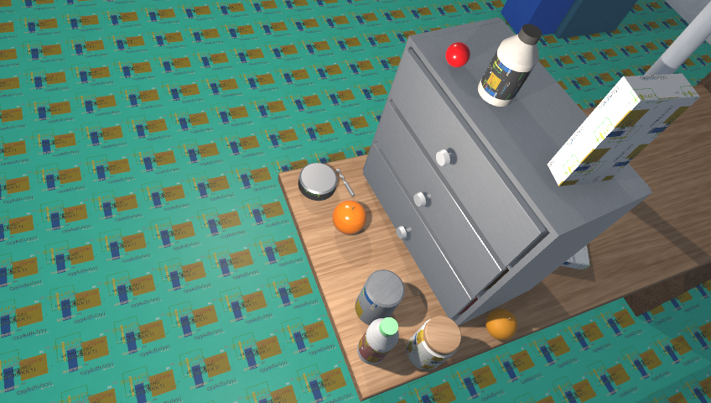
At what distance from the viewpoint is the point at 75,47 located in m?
2.27

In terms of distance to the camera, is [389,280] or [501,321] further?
[501,321]

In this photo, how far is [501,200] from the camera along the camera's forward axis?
753mm

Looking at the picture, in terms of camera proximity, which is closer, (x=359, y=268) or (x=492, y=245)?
(x=492, y=245)

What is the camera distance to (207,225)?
1931 millimetres

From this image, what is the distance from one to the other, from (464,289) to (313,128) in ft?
4.95

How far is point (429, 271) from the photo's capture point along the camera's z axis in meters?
1.02

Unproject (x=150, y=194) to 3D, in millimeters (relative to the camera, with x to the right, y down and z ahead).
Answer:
(-803, -28, 1955)

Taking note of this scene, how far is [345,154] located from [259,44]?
0.78 metres

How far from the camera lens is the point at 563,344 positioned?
1.95 meters

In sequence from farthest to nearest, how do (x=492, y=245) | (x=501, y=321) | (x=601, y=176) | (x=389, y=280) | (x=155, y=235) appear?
(x=155, y=235) > (x=501, y=321) > (x=389, y=280) > (x=492, y=245) > (x=601, y=176)

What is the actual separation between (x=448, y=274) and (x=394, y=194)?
0.677ft

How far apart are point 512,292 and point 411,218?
0.25 meters

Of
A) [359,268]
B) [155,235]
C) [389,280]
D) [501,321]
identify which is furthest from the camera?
[155,235]

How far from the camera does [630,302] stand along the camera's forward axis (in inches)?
82.46

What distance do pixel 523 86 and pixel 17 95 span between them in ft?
6.93

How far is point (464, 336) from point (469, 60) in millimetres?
536

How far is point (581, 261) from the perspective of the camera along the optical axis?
113.3 centimetres

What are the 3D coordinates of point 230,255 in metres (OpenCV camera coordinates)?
(-0.470, 0.204, 1.883)

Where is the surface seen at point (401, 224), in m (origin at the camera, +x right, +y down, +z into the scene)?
(0.098, 0.049, 1.068)

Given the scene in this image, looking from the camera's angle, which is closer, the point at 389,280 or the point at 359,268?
the point at 389,280

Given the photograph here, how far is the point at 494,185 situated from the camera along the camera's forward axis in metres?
0.76

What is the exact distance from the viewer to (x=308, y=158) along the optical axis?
2194mm
